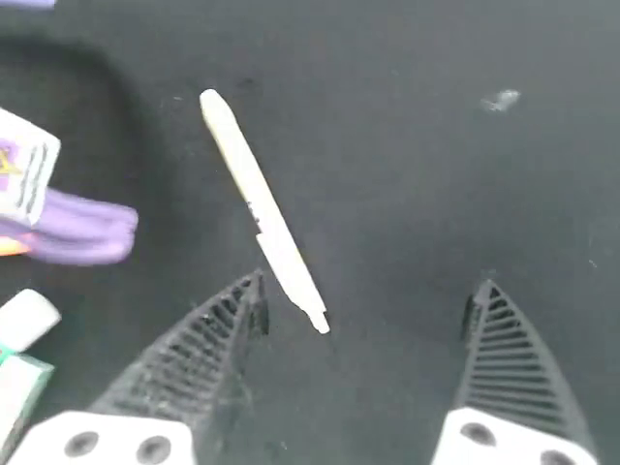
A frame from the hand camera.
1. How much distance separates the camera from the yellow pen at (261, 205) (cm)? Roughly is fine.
24
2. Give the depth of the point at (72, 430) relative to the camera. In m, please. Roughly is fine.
0.07
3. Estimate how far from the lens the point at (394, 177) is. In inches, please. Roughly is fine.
10
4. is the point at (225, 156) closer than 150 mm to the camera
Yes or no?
no
